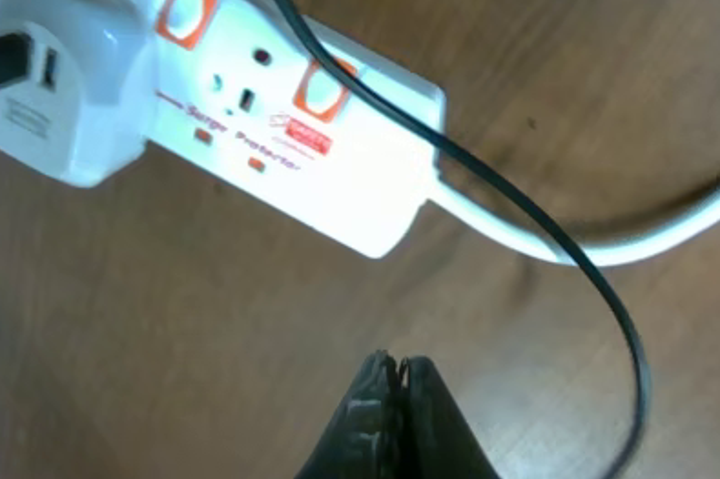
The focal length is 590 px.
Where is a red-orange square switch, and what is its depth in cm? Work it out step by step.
Location: (188, 6)
Endpoints: (165, 2), (207, 23)
Size in pixels = √((207 - 165)² + (23 - 2)²) = 47 px
True size ≈ 1.6 cm
Distance from the camera = focal length × true size / size in pixels = 590 × 1.6 / 47 = 20.1 cm
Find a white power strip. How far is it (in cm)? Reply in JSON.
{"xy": [214, 79], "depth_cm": 20.9}
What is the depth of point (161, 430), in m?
0.33
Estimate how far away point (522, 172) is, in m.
0.23
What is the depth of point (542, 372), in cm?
26.1
